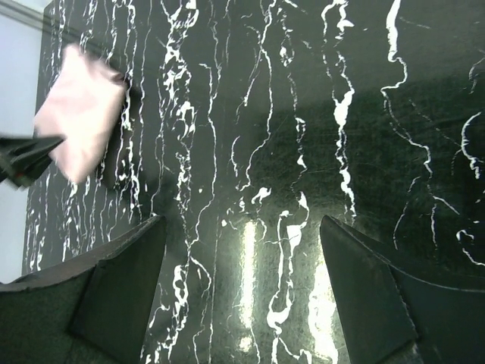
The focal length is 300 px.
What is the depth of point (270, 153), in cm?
27.2
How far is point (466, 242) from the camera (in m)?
0.180
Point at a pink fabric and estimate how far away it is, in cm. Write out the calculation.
Location: (79, 110)
Endpoints: (56, 164), (101, 60)
Size in pixels = sqrt((101 - 56)^2 + (164 - 60)^2) = 113 px
Real size: about 17.6 cm
Distance from the camera = focal length * real size / size in pixels = 300 * 17.6 / 113 = 46.7 cm
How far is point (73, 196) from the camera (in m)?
0.521
